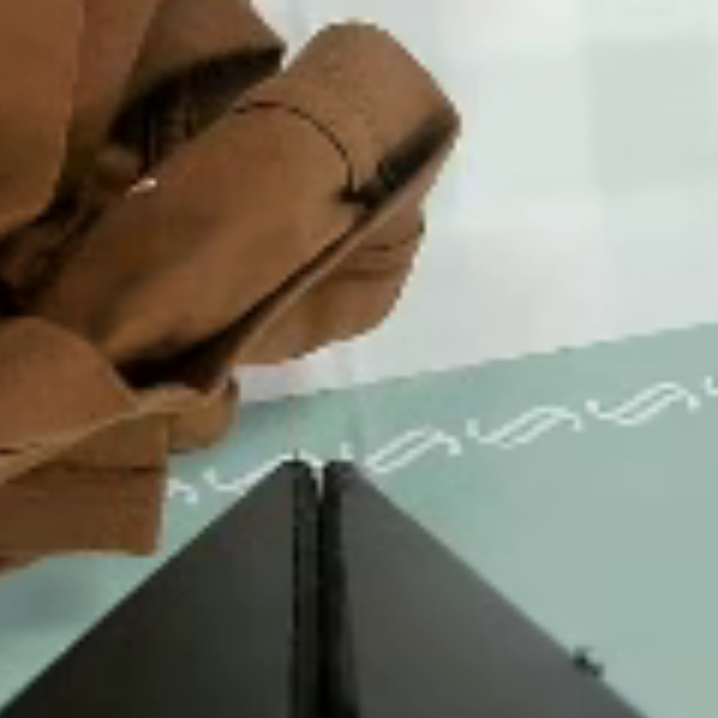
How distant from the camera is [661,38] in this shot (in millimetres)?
389

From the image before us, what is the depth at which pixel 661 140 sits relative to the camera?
1.283 ft

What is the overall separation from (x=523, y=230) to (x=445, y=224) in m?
0.022

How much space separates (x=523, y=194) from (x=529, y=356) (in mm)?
43

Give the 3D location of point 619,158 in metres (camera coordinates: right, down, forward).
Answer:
(0.070, -0.054, 0.388)

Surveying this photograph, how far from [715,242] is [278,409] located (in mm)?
131

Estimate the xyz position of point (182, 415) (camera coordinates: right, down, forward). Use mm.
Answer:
(-41, 13, 338)

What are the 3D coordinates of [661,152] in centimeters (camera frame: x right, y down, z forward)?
(8.2, -5.6, 39.1)

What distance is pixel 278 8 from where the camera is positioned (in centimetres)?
35.9

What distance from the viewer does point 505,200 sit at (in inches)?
14.94

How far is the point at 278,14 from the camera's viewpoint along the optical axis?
1.179 feet

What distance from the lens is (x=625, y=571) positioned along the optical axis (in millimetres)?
395

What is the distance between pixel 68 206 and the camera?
30.4 cm

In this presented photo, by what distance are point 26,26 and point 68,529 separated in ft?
0.351

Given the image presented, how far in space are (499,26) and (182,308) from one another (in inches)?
5.91

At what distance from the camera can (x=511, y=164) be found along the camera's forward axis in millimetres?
379

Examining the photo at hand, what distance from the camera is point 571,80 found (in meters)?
0.383

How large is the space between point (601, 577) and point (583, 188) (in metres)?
0.105
